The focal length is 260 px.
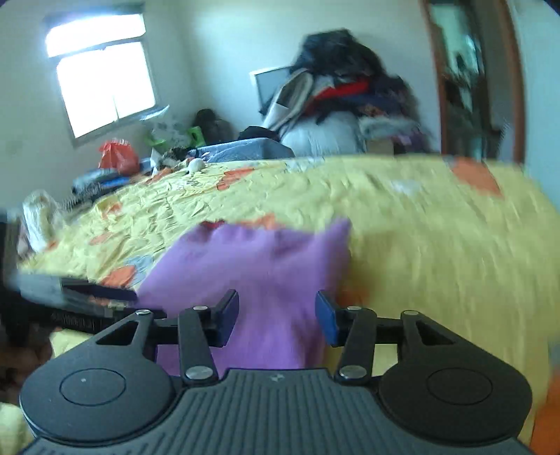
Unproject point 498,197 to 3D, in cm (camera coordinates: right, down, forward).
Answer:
(36.8, -6.1, 31.7)

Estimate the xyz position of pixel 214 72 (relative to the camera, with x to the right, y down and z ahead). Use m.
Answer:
(-0.738, -1.900, 2.600)

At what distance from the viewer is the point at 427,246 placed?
0.284m

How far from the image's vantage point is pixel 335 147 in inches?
71.43

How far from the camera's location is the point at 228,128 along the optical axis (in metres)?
2.871

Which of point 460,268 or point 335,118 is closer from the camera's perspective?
point 460,268

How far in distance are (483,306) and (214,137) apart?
2.923 metres

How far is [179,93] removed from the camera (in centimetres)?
265.3

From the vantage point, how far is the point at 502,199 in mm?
312

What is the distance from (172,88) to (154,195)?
254.1cm

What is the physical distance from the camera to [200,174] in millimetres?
806

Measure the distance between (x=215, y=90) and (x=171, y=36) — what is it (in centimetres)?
98.0

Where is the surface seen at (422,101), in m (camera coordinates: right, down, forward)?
(1.223, -1.117, 1.756)

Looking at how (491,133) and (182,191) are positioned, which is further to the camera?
(491,133)

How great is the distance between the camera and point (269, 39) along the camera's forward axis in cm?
209.8

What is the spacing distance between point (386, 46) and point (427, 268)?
223.9 centimetres

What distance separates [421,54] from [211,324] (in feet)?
7.874

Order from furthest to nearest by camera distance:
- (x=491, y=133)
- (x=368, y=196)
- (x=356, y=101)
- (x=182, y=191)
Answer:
(x=491, y=133), (x=356, y=101), (x=182, y=191), (x=368, y=196)

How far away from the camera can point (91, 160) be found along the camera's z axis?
194.6cm

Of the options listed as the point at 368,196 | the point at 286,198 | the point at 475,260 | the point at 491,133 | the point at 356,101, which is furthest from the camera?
the point at 491,133

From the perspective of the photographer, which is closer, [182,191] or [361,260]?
[361,260]

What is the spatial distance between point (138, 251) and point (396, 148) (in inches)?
76.07
